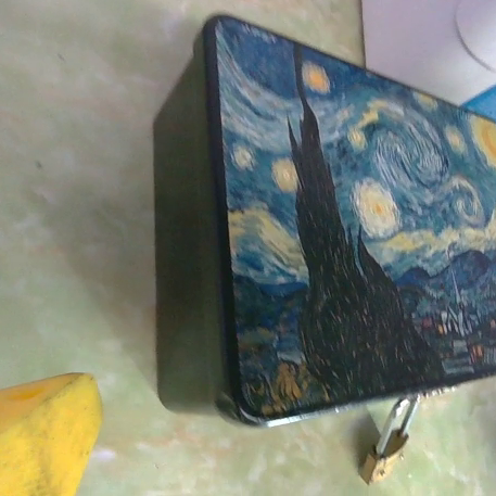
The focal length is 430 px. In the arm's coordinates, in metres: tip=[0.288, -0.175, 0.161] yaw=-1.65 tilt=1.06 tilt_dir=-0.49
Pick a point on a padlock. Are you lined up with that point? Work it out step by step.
Padlock: at (384, 454)
Going straight down, the gripper lands at: (133, 395)
Error right in the image ≈ 0.142 m
Error up in the image ≈ -0.026 m
Image right, in the arm's axes = (cos(yaw), sin(yaw)) = (cos(-1.65), sin(-1.65)) = (-0.079, -0.997)
Image up, in the arm's axes = (-sin(yaw), cos(yaw)) = (0.997, -0.079)
Move = error right × image right + error up × image up = 0.142 × (-0.079, -0.997) + (-0.026) × (0.997, -0.079) = (-0.037, -0.140) m
Goal = tip + move = (0.288, -0.175) + (-0.037, -0.140) = (0.251, -0.315) m
Distance to move = √((-0.037)² + (-0.140)²) = 0.145 m
Lined up (within 0.02 m)? 0.145 ≥ 0.02, so no
